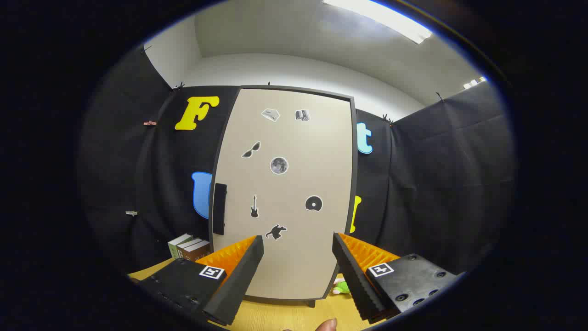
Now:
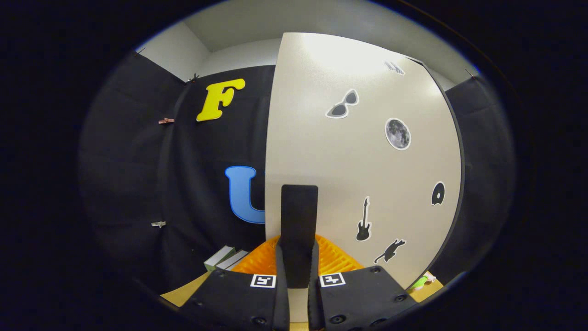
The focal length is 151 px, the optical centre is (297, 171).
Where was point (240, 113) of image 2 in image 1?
[209, 128]
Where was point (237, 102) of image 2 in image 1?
[209, 118]
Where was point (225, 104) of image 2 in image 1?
[200, 118]
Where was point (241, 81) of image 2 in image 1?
[216, 98]
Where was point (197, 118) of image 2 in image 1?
[176, 127]
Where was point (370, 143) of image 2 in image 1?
[259, 166]
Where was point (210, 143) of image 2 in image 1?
[183, 150]
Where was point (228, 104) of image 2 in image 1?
[202, 118]
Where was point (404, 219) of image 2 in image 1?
[283, 212]
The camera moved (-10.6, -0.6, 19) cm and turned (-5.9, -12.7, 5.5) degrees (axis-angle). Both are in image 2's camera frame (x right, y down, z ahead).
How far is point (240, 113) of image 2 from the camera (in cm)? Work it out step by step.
In image 1: (209, 128)
Lens distortion: too large to triangulate
Depth ≈ 71.0 cm
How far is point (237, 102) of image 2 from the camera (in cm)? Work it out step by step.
In image 1: (209, 118)
Lens distortion: too large to triangulate
Depth ≈ 72.1 cm
